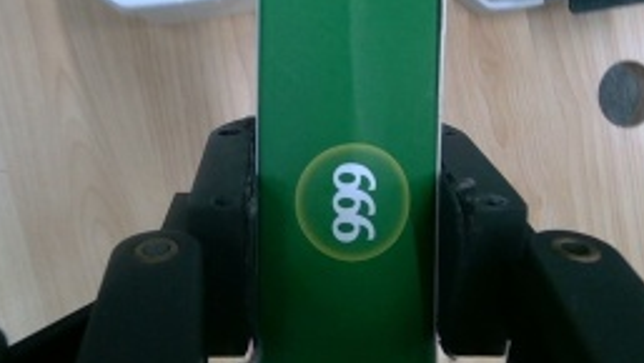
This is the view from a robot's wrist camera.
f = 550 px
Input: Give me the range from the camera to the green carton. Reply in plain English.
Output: It's about 8.1 centimeters away.
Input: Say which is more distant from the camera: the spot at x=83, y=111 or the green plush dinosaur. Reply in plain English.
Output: This photo doesn't show any green plush dinosaur.
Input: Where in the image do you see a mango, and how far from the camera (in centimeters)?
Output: There isn't a mango in this view.
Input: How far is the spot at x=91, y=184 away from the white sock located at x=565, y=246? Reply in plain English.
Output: This photo doesn't show any white sock.
